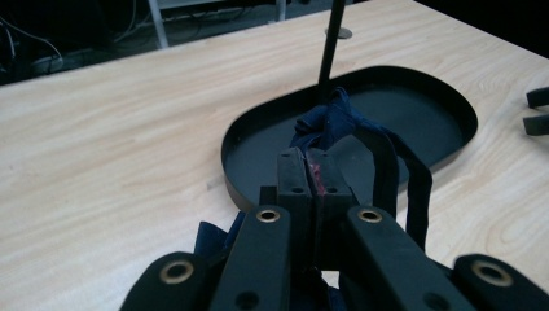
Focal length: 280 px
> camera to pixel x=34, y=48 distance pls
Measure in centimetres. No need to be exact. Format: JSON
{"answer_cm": 144}
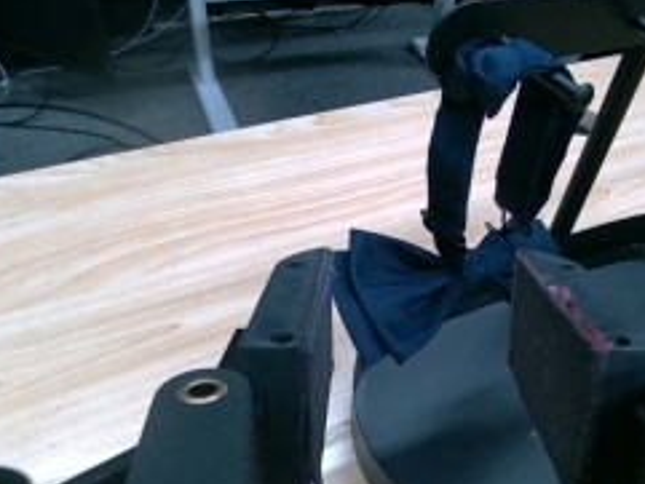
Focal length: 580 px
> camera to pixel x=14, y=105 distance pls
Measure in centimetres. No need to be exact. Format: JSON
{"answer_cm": 162}
